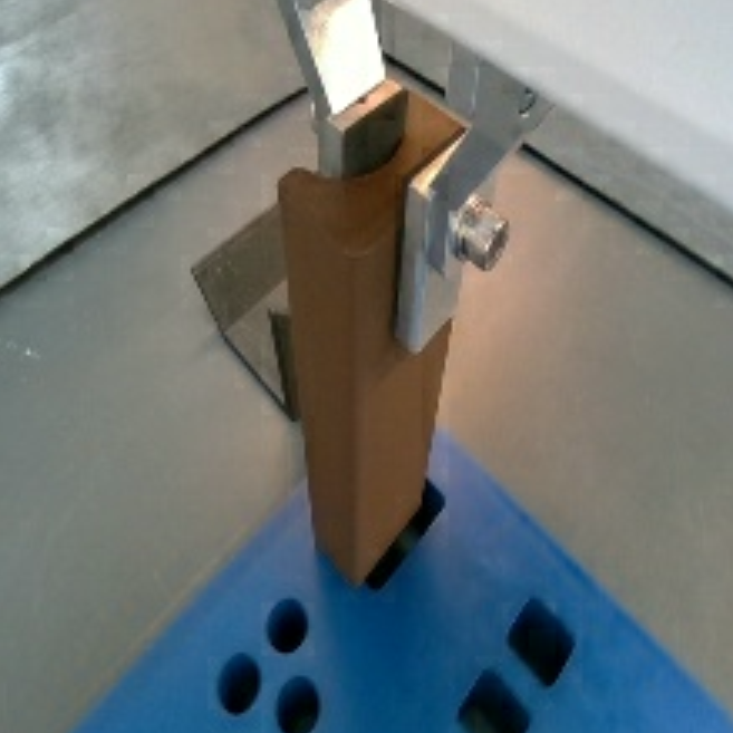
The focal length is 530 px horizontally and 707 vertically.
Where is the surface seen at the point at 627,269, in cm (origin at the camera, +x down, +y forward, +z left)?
(-5.5, 39.7, -19.6)

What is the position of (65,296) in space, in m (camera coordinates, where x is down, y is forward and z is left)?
(-0.041, 0.402, 0.234)

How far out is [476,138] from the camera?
4.20 inches

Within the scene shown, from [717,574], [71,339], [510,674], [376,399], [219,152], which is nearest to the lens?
[376,399]

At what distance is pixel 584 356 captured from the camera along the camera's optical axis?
35.9 cm

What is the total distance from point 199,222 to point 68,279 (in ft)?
0.353

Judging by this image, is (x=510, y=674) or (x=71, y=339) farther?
(x=71, y=339)

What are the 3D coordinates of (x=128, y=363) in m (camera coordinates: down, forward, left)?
(-0.002, 0.367, 0.168)

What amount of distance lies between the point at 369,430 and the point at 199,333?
250 mm

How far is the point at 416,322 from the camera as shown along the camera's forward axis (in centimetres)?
13.7

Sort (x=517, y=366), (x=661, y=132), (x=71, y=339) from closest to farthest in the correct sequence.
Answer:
(x=661, y=132) → (x=517, y=366) → (x=71, y=339)

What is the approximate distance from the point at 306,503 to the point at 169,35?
1.203 ft

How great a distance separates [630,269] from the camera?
39.7 cm

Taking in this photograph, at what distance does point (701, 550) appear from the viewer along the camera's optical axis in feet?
0.951

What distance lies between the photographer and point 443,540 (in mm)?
244

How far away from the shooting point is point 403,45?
552 millimetres

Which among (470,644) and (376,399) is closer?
(376,399)

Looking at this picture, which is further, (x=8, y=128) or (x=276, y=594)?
(x=8, y=128)

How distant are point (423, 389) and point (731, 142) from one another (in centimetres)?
12.3

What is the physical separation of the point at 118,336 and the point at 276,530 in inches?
8.06

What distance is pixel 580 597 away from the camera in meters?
0.229

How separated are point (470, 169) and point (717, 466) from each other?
0.948 feet

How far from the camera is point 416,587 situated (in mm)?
233
